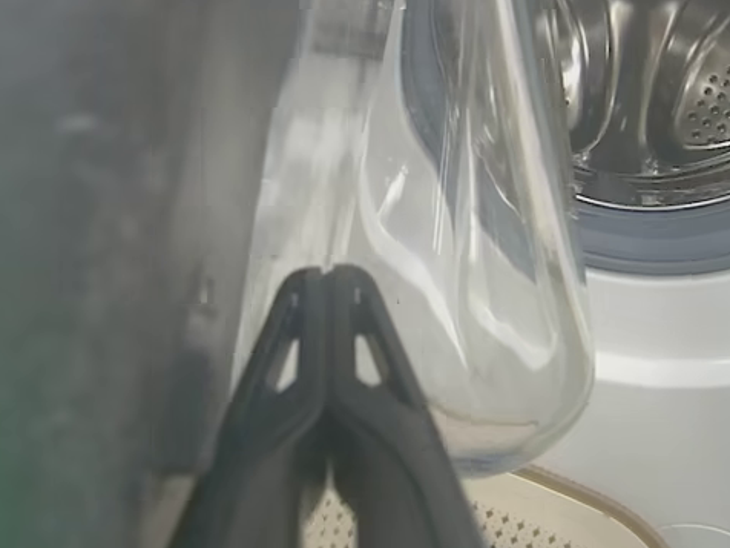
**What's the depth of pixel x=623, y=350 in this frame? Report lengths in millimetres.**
roughly 550 millimetres

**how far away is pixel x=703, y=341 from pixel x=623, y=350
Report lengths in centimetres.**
roughly 5.2 centimetres

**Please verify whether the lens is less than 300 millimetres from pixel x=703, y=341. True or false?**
false

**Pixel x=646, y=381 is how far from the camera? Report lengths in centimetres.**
roughly 54.3 centimetres

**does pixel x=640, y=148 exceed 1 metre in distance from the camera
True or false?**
false

